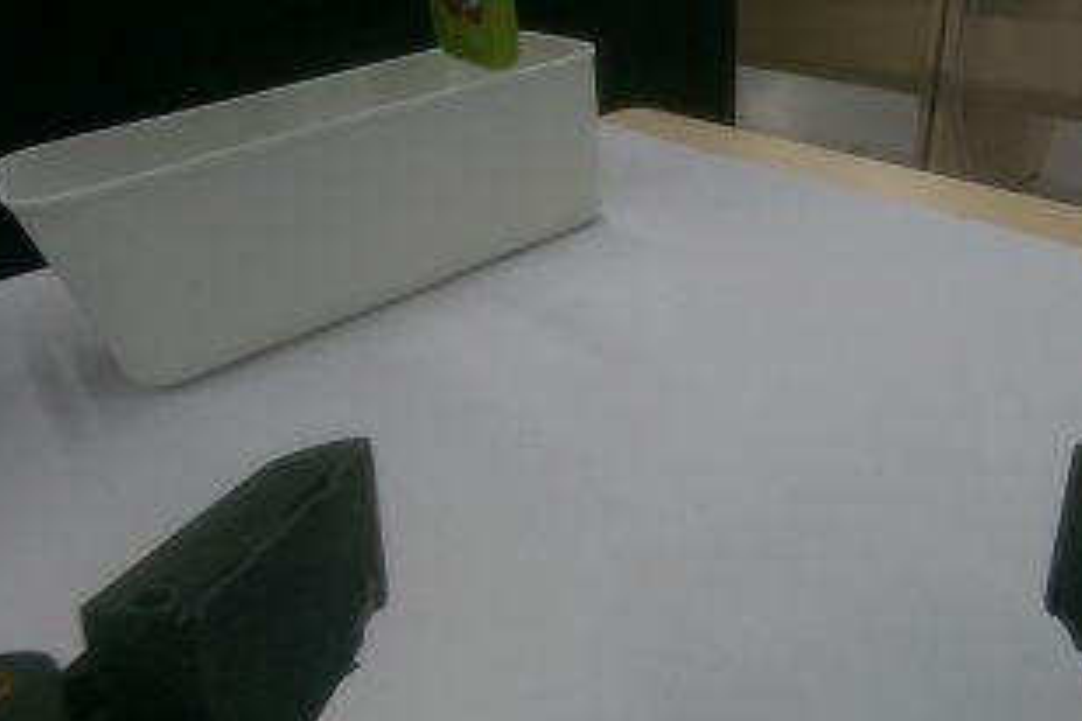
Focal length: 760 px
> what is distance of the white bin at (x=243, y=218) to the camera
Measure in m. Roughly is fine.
Maybe 0.33 meters.
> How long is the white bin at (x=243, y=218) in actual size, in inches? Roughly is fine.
10 inches, roughly.
